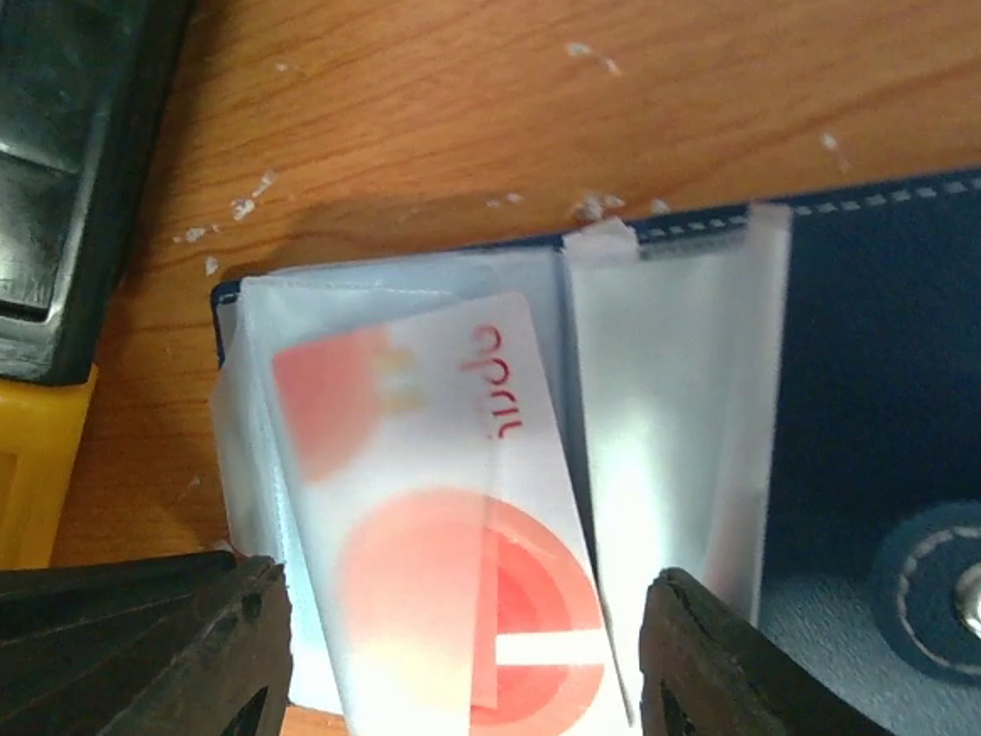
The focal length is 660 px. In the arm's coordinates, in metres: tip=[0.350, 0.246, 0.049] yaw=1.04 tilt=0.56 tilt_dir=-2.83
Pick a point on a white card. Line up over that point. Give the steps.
White card: pixel (447, 521)
Where the gripper would land: (530, 535)
Gap right in the picture ≈ -0.016 m
Gap up in the picture ≈ 0.001 m
Picture right, in the arm's axes = (cos(yaw), sin(yaw)) = (cos(1.04), sin(1.04)) = (0.506, 0.862)
Picture up, in the arm's axes = (-sin(yaw), cos(yaw)) = (-0.862, 0.506)
Move = gap right · picture right + gap up · picture up = -0.016 · (0.506, 0.862) + 0.001 · (-0.862, 0.506) = (-0.009, -0.013) m
Goal = tip + move = (0.350, 0.246) + (-0.009, -0.013) = (0.341, 0.233) m
Length of the move = √((-0.009)² + (-0.013)²) = 0.016 m
Lined up already (within 0.02 m)? 0.016 < 0.02, so yes
